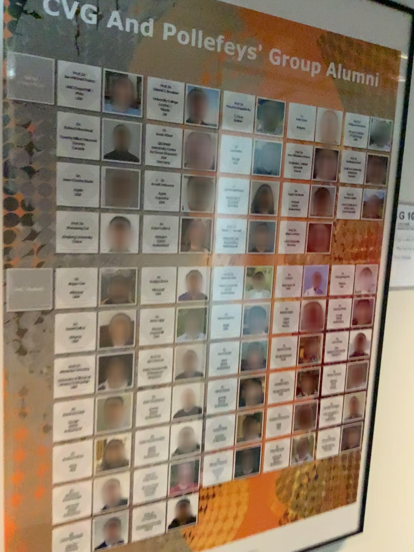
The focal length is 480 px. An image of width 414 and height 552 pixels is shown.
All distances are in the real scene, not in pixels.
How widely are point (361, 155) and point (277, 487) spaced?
2.57ft

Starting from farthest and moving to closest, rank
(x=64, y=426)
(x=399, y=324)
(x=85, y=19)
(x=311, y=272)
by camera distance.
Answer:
1. (x=399, y=324)
2. (x=311, y=272)
3. (x=64, y=426)
4. (x=85, y=19)

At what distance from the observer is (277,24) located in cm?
94

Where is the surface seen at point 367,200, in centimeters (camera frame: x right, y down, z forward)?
(37, -18, 112)

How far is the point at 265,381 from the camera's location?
1.06 meters

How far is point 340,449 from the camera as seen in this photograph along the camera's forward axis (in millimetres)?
1196

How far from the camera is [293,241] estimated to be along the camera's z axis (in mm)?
1036

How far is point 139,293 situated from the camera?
2.93ft

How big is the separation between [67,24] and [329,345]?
84 centimetres

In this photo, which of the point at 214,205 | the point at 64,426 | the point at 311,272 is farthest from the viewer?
the point at 311,272

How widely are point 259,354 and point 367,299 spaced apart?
326 millimetres

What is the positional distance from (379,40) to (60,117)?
74 cm

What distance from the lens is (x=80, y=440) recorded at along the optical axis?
883 mm

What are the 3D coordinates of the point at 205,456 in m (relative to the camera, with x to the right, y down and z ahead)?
(0.00, 0.38, 1.01)

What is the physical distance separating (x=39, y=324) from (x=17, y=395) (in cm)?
13

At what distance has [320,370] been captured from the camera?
44.4 inches

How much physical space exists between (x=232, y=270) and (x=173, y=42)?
0.44 m

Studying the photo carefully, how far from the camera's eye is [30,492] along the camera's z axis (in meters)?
0.85

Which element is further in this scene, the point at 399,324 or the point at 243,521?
the point at 399,324

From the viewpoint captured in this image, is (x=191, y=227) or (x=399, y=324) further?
(x=399, y=324)

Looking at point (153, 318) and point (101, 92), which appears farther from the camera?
point (153, 318)

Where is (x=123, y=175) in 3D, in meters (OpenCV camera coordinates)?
(-0.15, -0.18, 0.85)

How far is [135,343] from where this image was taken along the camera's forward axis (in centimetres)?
90
